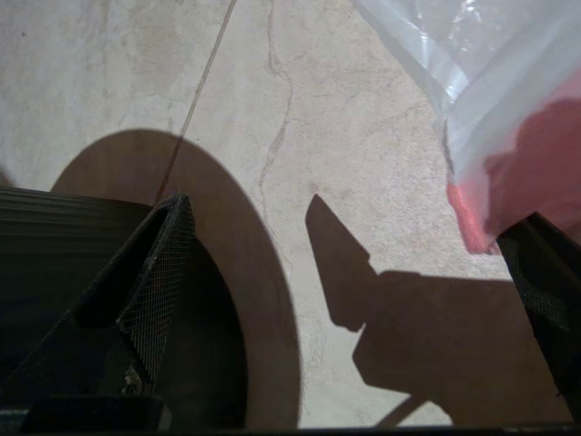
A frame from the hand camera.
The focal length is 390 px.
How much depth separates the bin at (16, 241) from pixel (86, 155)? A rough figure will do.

5 inches

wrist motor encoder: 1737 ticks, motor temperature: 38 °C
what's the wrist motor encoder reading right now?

the wrist motor encoder reads 1737 ticks.

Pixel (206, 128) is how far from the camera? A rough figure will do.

9 inches

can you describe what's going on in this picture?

it's a close view from a gripper over a pale, stained floor with a crack and a thin dark line running across it. a dark round object sits at the left, and a clear plastic bag with something pinkish-red in it is at the upper right. strong light throws sharp shadows of the gripper and the round object onto the floor.

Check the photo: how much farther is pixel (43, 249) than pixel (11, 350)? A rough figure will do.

1 inch

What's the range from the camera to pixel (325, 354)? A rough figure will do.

7 inches

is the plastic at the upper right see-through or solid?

see-through

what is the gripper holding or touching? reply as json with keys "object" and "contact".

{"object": "clear plastic bag with something pinkish-red inside", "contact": "appears to be touching the right finger"}

